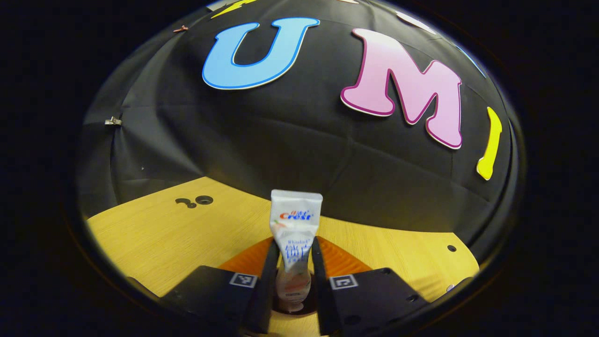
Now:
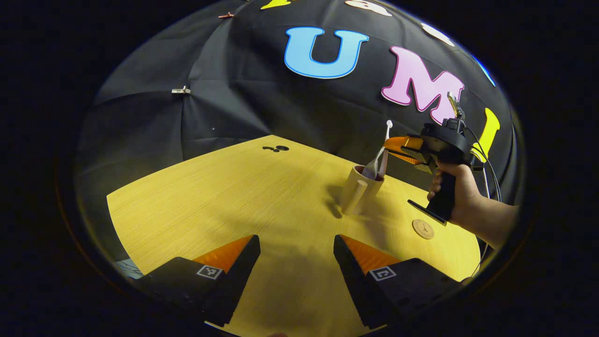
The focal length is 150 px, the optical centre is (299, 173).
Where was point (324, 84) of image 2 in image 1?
[251, 99]
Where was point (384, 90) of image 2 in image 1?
[346, 92]
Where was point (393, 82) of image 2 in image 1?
[361, 78]
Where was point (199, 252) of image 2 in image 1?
out of view
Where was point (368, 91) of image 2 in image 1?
[318, 99]
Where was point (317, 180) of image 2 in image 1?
hidden
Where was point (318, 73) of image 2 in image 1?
[240, 81]
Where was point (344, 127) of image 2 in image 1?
[285, 164]
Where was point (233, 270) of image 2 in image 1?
on the gripper
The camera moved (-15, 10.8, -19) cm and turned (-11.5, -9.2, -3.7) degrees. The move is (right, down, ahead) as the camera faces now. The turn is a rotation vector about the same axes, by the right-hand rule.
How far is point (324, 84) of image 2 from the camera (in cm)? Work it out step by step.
Same point in image 1: (251, 99)
Lens distortion: too large to triangulate
Depth ~ 46.2 cm
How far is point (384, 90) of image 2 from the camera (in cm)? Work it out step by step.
Same point in image 1: (346, 92)
Lens distortion: too large to triangulate
Depth ~ 38.2 cm
